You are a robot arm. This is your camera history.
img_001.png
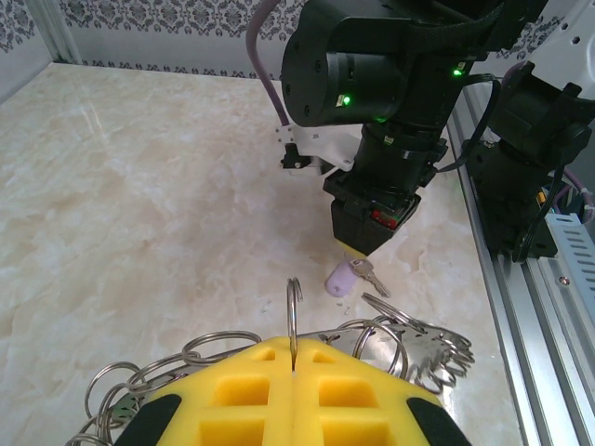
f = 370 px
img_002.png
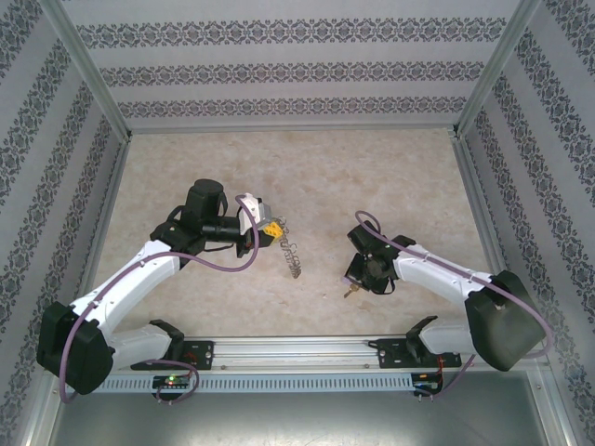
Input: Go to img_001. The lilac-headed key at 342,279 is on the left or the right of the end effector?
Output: right
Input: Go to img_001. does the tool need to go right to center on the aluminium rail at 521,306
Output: yes
